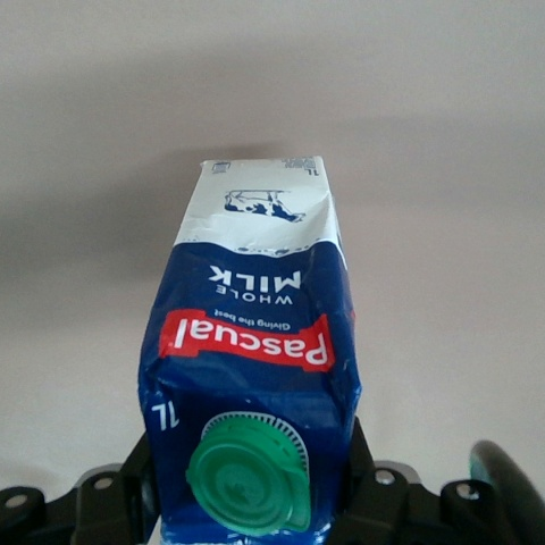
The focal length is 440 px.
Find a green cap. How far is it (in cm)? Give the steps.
Location: (248, 477)
Opposite edges: (189, 482), (305, 468)
Apparent span = √((305 − 189)² + (482 − 468)²) = 117 px
Physical span ≈ 3.3 cm
Depth = focal length × physical span ÷ apparent span = 440 × 3.3 ÷ 117 = 12.4 cm
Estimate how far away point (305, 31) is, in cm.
33.2
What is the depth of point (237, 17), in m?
0.326
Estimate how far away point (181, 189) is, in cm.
40.1
